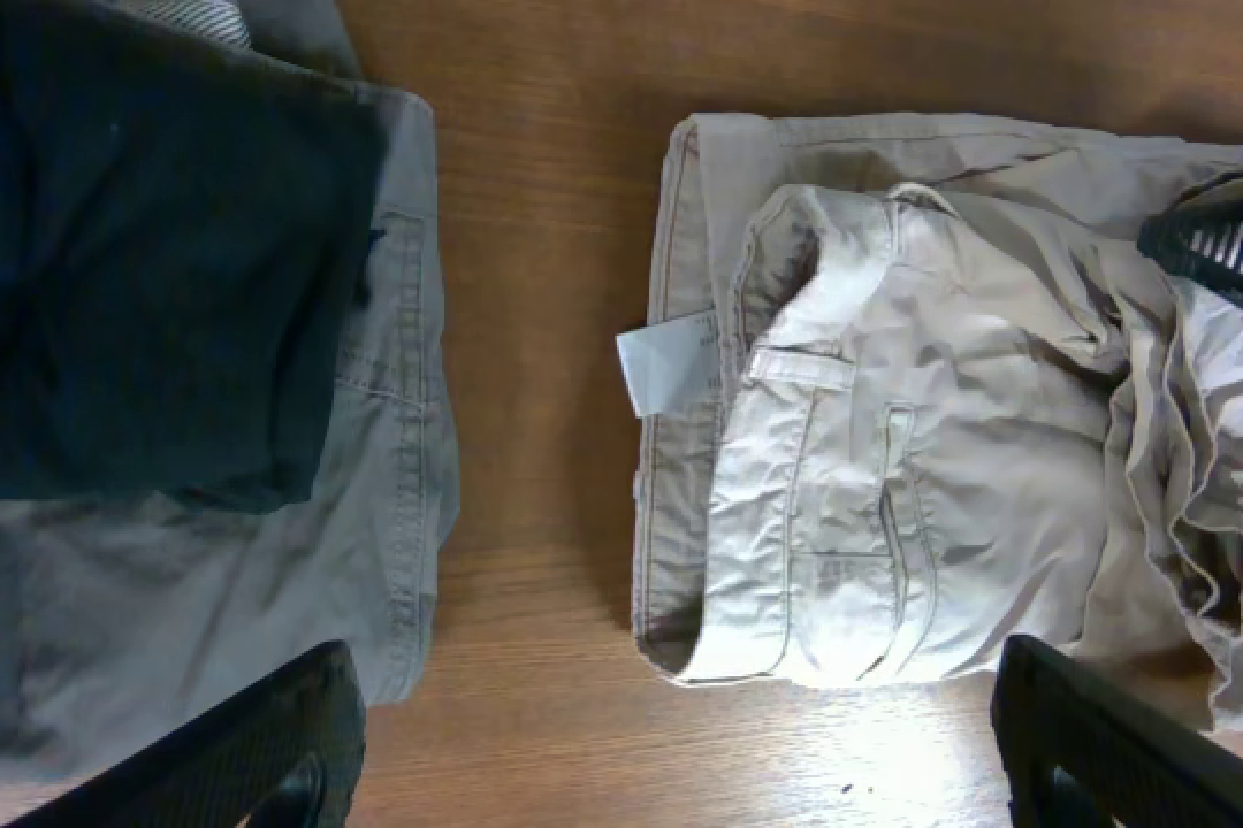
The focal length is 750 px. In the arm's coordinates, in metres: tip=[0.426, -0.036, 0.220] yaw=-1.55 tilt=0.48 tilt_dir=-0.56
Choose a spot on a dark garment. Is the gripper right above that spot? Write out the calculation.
Dark garment: at (162, 169)
Going straight down, the gripper lands at: (530, 465)
Error right in the picture ≈ -0.106 m
Error up in the picture ≈ 0.094 m
Picture right, in the arm's axes = (cos(yaw), sin(yaw)) = (cos(-1.55), sin(-1.55)) = (0.021, -1.000)
Picture up, in the arm's axes = (-sin(yaw), cos(yaw)) = (1.000, 0.021)
Move = error right × picture right + error up × picture up = -0.106 × (0.021, -1.000) + 0.094 × (1.000, 0.021) = (0.092, 0.108) m
Target = tip + move = (0.426, -0.036) + (0.092, 0.108) = (0.518, 0.072) m
Distance to move = √(0.092² + 0.108²) = 0.142 m
Lined up (within 0.02 m)? 0.142 ≥ 0.02, so no
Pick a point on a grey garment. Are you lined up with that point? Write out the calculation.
Grey garment: at (132, 606)
Going straight down, the gripper lands at: (530, 465)
Error right in the picture ≈ -0.125 m
Error up in the picture ≈ -0.033 m
Picture right, in the arm's axes = (cos(yaw), sin(yaw)) = (cos(-1.55), sin(-1.55)) = (0.021, -1.000)
Picture up, in the arm's axes = (-sin(yaw), cos(yaw)) = (1.000, 0.021)
Move = error right × picture right + error up × picture up = -0.125 × (0.021, -1.000) + (-0.033) × (1.000, 0.021) = (-0.036, 0.124) m
Target = tip + move = (0.426, -0.036) + (-0.036, 0.124) = (0.390, 0.088) m
Distance to move = √((-0.036)² + 0.124²) = 0.129 m
Lined up (within 0.02 m)? 0.129 ≥ 0.02, so no
